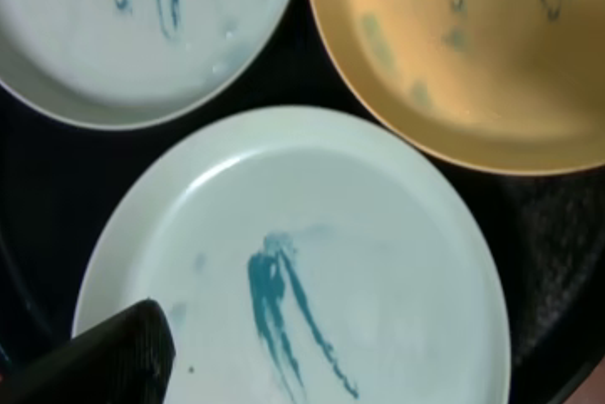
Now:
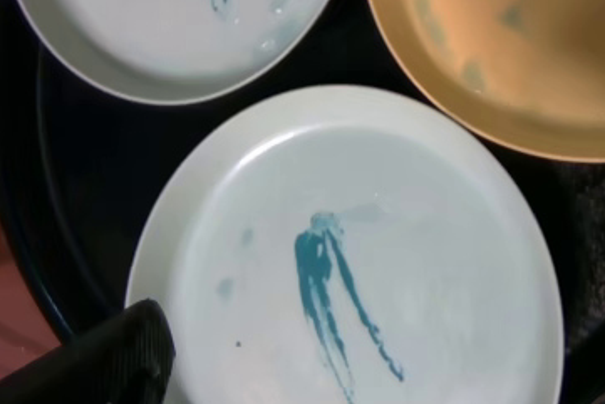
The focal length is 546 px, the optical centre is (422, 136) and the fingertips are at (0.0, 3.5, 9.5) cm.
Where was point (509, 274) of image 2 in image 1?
[459, 288]
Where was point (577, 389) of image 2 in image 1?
[525, 398]
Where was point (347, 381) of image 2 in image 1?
[302, 401]
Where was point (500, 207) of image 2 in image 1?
[448, 223]
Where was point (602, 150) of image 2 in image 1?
[544, 162]
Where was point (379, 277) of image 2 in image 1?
[332, 295]
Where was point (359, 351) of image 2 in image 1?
[313, 370]
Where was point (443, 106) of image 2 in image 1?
[391, 125]
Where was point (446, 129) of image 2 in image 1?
[395, 148]
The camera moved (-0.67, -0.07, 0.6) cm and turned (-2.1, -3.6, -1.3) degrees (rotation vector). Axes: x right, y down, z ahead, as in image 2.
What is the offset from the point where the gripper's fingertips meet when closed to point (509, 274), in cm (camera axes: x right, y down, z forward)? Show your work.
In image 1: (459, 288)
Lens distortion: small
Corrected for the turn = (459, 288) rotated by (2.1, 3.6, 1.3) degrees = (490, 269)
Shift in x = 490 - 509 = -19 px
Pixels from centre = 490 - 422 = 68 px
Depth = (focal length · move right - pixels from centre · move ahead) / shift = (546 · (-0.67) - 68 · 0.6) / (-19) = (-365.82 - 40.8) / (-19) = -406.62 / (-19) = 21.4 cm
Right of the camera = (x - centre x) · depth / focal length = (509 - 422) · 21.4 / 546 = 3.4 cm
Down from the camera = (y - centre y) · depth / focal length = (274 - 136) · 21.4 / 546 = 5.4 cm
Offset = (right, down, depth) - fingertips = (3.4, 5.4, 21.4) - (0.0, 3.5, 9.5) = (3.4, 1.9, 11.9) cm
Between the fingers? no
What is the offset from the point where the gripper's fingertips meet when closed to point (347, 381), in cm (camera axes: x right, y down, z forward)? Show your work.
In image 1: (302, 401)
Lens distortion: small, but the shift is too small to rely on once the turn is undone
Depth ≈ 22.1 cm
Right of the camera = (x - centre x) · depth / focal length = (347 - 422) · 22.1 / 546 = -3.0 cm
Down from the camera = (y - centre y) · depth / focal length = (381 - 136) · 22.1 / 546 = 9.9 cm
Offset = (right, down, depth) - fingertips = (-3.0, 9.9, 22.1) - (0.0, 3.5, 9.5) = (-3.0, 6.4, 12.6) cm
Between the fingers? no
